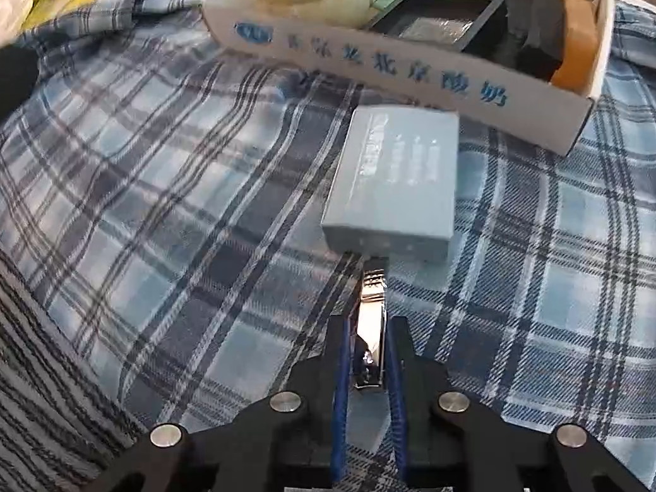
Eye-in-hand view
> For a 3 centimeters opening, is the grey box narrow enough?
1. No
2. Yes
1.
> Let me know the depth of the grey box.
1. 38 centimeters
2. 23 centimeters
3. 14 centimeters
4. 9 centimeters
3.
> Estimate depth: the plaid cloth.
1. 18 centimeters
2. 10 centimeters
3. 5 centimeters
1.
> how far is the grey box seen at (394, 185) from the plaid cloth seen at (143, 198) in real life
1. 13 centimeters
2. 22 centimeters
1.
